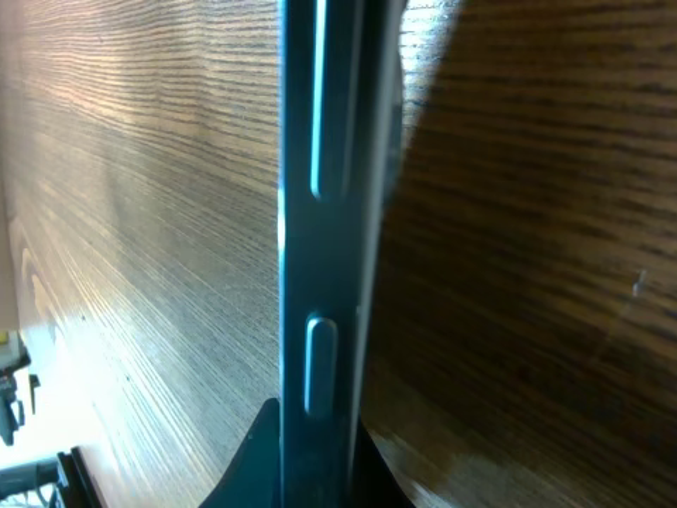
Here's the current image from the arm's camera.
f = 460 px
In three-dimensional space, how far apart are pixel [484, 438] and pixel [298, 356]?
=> Around 5.7 cm
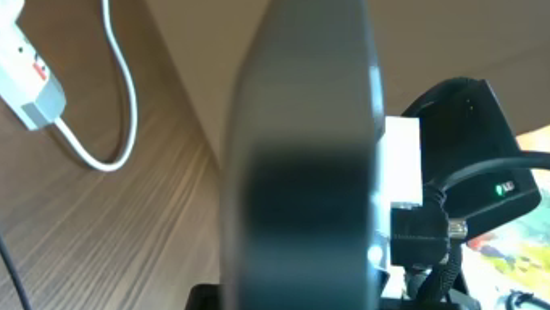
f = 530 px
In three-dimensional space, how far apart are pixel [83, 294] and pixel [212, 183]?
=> Around 41.7 cm
